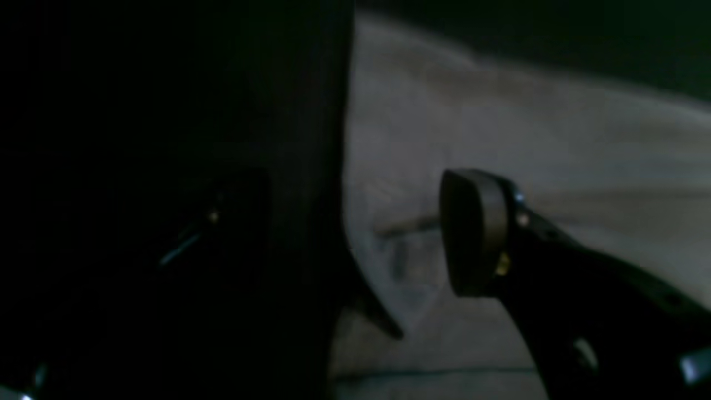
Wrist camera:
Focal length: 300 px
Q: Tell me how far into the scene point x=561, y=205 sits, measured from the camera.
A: Around 20.0cm.
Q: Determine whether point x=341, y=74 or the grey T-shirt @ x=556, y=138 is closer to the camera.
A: It's point x=341, y=74.
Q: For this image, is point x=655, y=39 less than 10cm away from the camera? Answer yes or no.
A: no
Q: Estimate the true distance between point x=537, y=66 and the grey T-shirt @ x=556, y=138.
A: It comes to 4.6cm.
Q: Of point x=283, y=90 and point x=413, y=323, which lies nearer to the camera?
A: The nearer one is point x=283, y=90.
